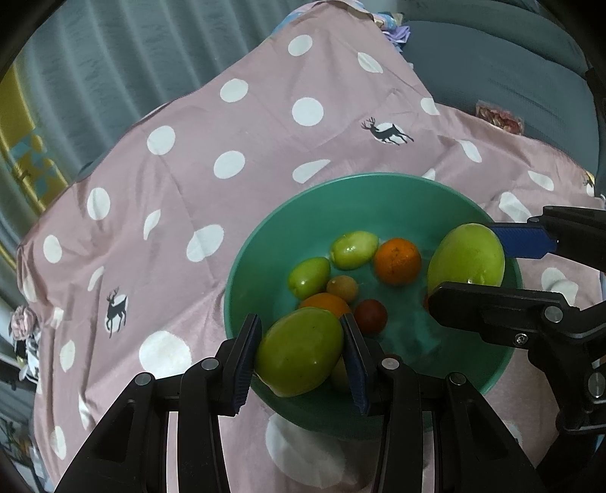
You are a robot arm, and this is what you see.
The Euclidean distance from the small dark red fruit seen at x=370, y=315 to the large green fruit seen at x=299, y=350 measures 4.0 in.
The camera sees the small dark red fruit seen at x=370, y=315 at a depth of 6.8 in.
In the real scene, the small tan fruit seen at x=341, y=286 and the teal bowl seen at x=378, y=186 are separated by 3.9 in, point to point.
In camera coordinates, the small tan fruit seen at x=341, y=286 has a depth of 7.8 in.
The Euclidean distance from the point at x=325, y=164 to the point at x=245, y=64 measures 14.2 in.
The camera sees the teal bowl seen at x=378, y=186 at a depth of 7.9 in.
